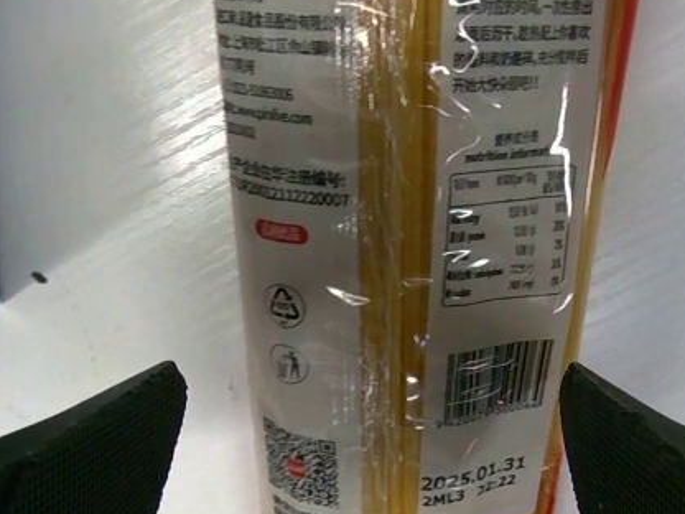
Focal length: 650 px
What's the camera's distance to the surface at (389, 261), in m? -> about 0.129 metres
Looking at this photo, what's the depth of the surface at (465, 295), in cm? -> about 13.2 centimetres
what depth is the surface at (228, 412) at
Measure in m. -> about 0.192 metres
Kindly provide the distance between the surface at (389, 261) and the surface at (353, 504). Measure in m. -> about 0.067 metres
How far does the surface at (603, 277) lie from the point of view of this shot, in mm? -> about 162 millimetres
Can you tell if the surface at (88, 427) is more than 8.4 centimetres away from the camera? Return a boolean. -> true
